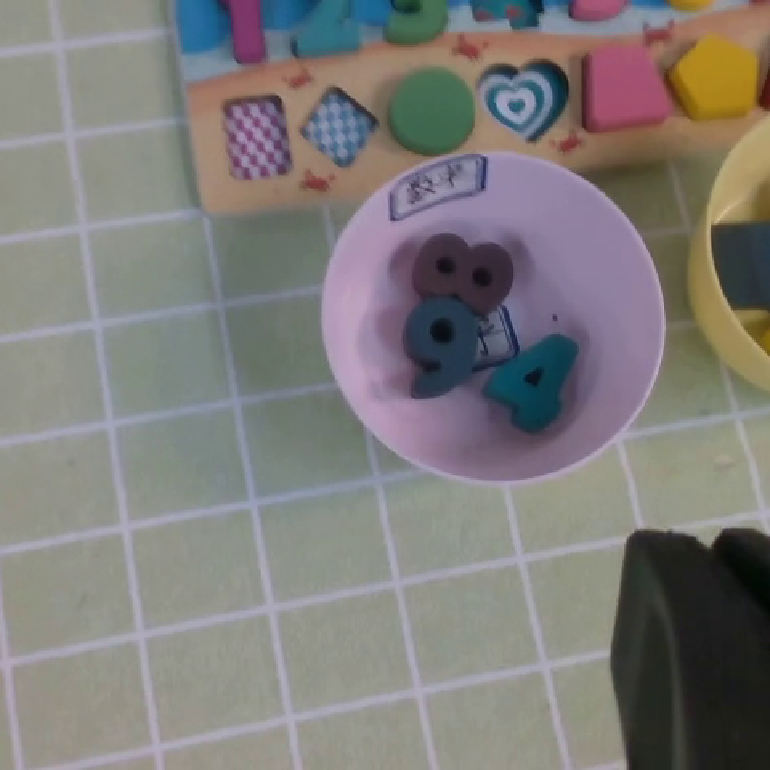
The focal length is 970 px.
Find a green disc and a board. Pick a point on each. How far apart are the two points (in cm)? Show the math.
Green disc: at (430, 116), depth ≈ 38.6 cm
Board: at (295, 127), depth ≈ 38.7 cm
Offset in the image plane ≈ 5.3 cm
Depth offset = 38.7 − 38.6 = 0.1 cm
Straight-line distance = √(offset in the image plane² + depth offset²) = √(5.3² + 0.1²) = 5.3 cm
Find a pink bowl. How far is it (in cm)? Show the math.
Pixel: (587, 287)
Edges: (323, 317), (663, 317)
Span in pixels = 663 − 323 = 340 px
Actual span ≈ 11.7 cm
Depth = focal length × actual span / span in pixels = 970 × 11.7 / 340 = 33.4 cm
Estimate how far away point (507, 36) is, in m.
0.40
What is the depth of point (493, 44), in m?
0.40
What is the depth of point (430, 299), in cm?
36.6
